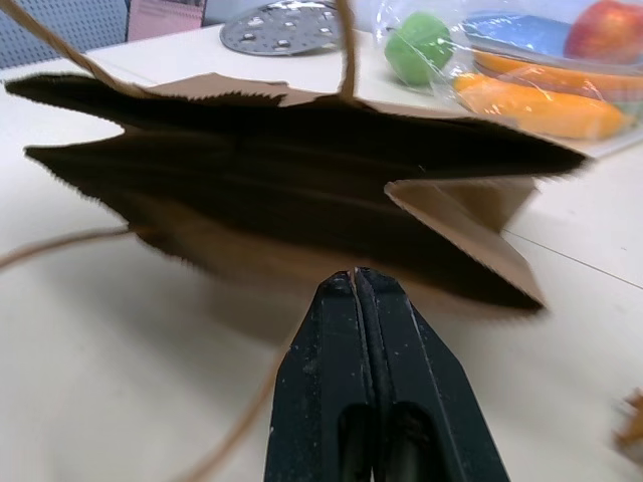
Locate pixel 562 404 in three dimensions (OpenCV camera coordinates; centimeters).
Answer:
(10.2, 6.7, 16.4)

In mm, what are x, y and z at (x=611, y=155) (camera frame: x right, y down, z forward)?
(254, -75, 339)

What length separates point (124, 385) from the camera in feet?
0.55

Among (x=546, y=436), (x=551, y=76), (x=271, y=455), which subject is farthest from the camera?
(x=551, y=76)

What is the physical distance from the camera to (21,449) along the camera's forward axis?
0.15m

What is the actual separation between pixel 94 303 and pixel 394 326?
0.594ft

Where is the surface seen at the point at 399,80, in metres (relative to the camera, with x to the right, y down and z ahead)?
(0.098, -0.191, 0.468)

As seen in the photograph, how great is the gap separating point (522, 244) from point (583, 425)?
0.12m

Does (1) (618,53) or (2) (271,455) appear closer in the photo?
(2) (271,455)

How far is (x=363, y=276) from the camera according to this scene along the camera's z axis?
8.5 cm

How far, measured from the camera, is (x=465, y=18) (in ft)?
1.37

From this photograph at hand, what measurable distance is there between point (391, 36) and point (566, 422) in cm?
41.0

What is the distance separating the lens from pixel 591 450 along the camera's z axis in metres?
0.15

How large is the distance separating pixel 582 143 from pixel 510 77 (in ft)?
0.29

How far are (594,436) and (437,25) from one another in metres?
0.40

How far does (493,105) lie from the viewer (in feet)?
1.22

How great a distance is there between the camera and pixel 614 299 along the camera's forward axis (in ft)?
0.70

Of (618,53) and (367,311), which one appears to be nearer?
(367,311)

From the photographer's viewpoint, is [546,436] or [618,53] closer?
[546,436]

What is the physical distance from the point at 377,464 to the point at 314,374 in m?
0.02

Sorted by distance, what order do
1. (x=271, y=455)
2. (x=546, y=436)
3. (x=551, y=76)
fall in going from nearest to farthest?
(x=271, y=455) < (x=546, y=436) < (x=551, y=76)

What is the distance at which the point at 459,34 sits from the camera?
1.335 feet

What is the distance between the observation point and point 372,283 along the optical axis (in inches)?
3.23
